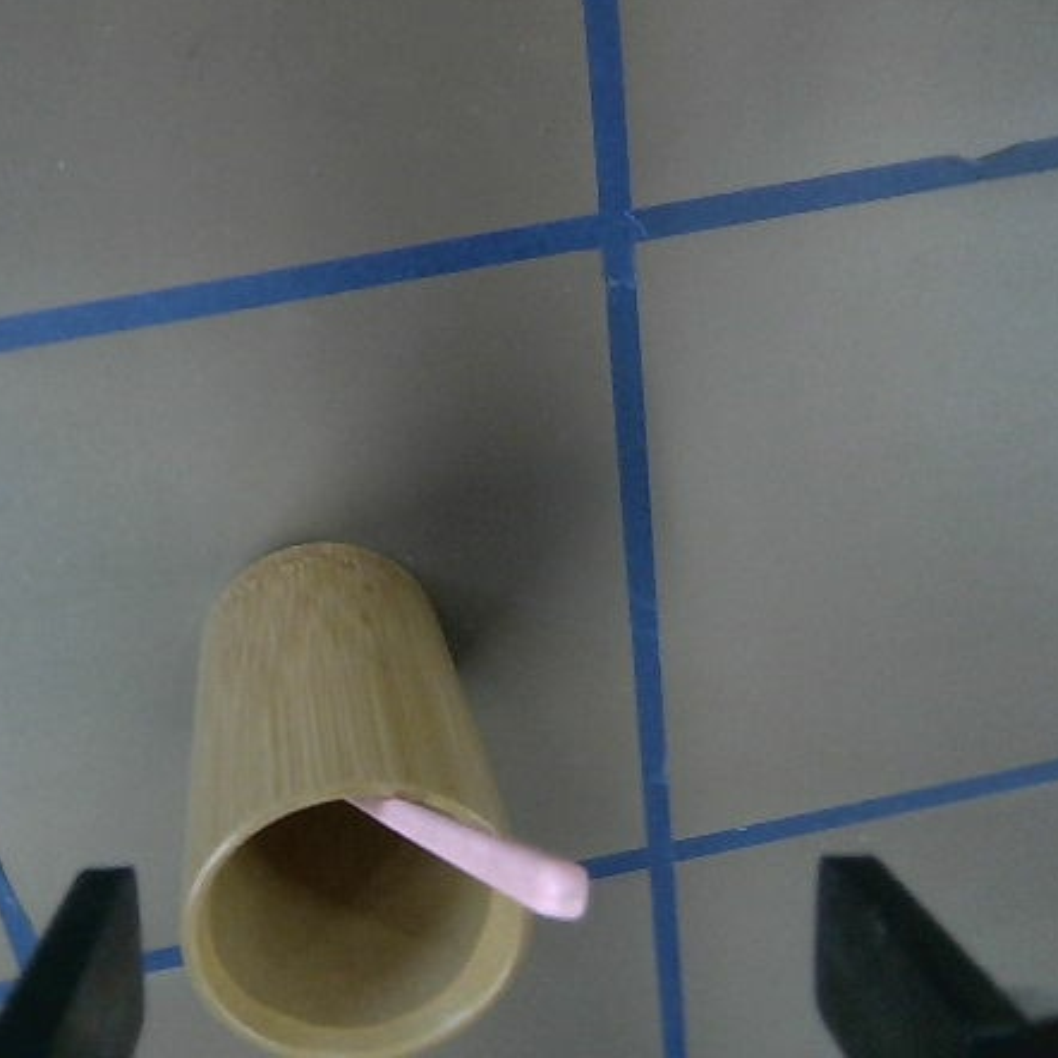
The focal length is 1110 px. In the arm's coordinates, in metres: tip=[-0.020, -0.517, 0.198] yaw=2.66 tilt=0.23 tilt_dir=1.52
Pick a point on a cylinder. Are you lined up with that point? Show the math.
Cylinder: at (331, 939)
Spot straight below the gripper: (365, 483)
Error right in the image ~ -0.018 m
Error up in the image ~ -0.104 m
Image right, in the arm's axes = (cos(yaw), sin(yaw)) = (cos(2.66), sin(2.66)) = (-0.886, 0.463)
Image up, in the arm's axes = (-sin(yaw), cos(yaw)) = (-0.463, -0.886)
Move = error right * image right + error up * image up = -0.018 * (-0.886, 0.463) + (-0.104) * (-0.463, -0.886) = (0.064, 0.084) m
Target = tip + move = (-0.020, -0.517) + (0.064, 0.084) = (0.044, -0.433) m
Distance to move = sqrt(0.064**2 + 0.084**2) = 0.106 m
Lined up (within 0.02 m)? 0.106 >= 0.02, so no
